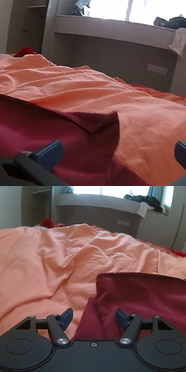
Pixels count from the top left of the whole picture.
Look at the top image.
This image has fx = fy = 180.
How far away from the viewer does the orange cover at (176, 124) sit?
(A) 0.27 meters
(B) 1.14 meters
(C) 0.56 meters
(A) 0.27 meters
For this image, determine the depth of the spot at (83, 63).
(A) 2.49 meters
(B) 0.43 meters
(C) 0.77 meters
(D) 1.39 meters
(A) 2.49 meters
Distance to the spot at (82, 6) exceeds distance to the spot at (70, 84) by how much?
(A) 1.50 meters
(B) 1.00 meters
(A) 1.50 meters
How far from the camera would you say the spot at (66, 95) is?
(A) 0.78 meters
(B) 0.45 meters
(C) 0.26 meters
(B) 0.45 meters
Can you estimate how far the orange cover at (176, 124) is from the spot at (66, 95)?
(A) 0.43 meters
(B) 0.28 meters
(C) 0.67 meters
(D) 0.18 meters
(B) 0.28 meters
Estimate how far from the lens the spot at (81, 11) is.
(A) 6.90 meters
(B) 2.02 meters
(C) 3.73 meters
(B) 2.02 meters
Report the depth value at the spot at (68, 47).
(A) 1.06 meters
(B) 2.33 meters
(B) 2.33 meters
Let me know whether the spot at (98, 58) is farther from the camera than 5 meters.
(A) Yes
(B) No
(B) No
